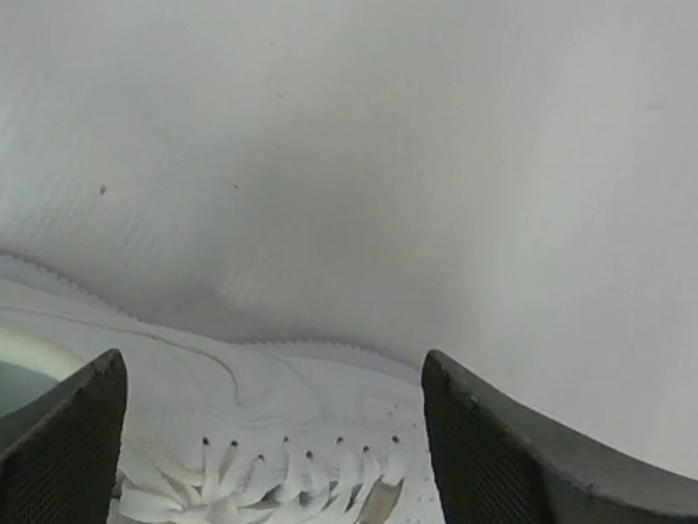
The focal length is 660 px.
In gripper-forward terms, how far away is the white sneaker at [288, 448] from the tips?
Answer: 2.5 centimetres
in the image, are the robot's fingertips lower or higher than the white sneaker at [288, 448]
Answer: higher
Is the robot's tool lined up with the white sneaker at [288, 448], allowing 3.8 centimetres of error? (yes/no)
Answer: no
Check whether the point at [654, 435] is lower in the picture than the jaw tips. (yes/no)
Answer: yes
